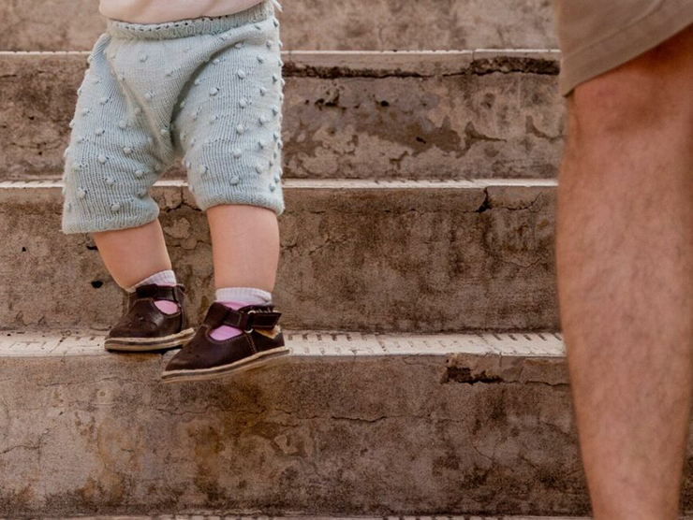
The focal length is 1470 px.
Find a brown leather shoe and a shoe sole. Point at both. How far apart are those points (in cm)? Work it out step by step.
Brown leather shoe: at (231, 349), depth: about 143.5 cm
Shoe sole: at (228, 368), depth: about 143.4 cm
Difference in the image plane: about 1.9 cm
Depth difference = 143.5 - 143.4 = 0.1 cm
Straight-line distance = sqrt(difference in the image plane^2 + depth difference^2) = sqrt(1.9^2 + 0.1^2) = 1.9 cm
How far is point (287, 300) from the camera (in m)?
1.654
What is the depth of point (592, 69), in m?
1.155
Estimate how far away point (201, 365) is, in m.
1.425
